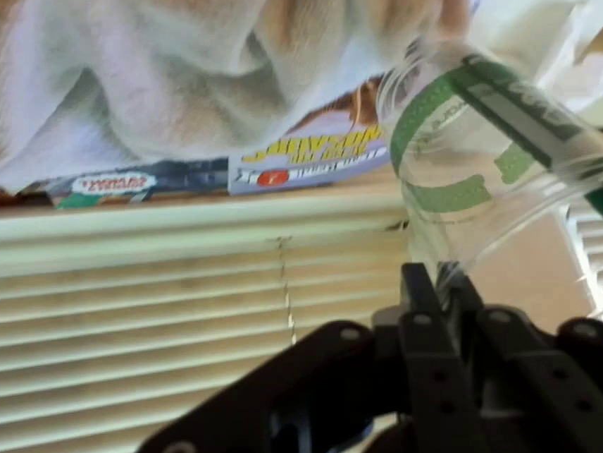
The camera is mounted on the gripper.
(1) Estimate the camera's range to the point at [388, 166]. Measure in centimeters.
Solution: 47.3 cm.
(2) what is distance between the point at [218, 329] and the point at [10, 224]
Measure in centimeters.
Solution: 17.8 cm.
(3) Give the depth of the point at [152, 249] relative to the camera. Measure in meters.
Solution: 0.463 m.
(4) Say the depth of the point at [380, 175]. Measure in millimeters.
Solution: 470 mm.
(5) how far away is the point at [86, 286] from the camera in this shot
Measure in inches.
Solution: 17.5 in.
